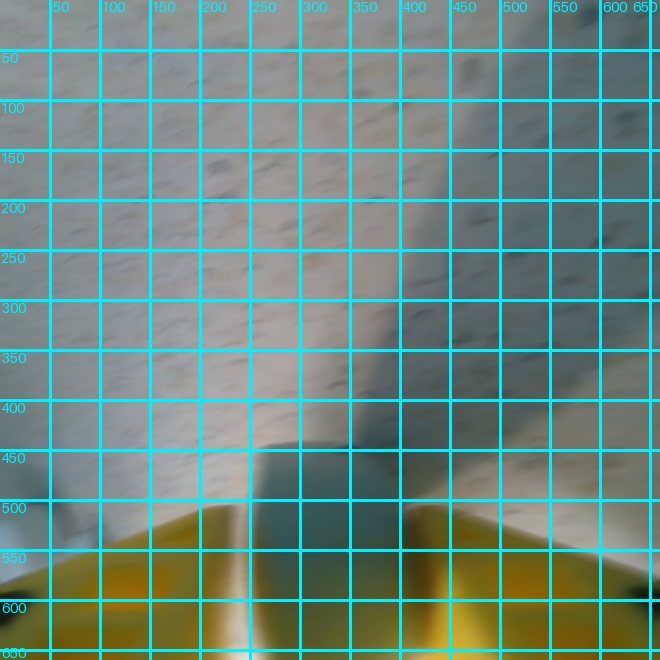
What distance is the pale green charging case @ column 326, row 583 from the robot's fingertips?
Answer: About 16 millimeters straight-line.
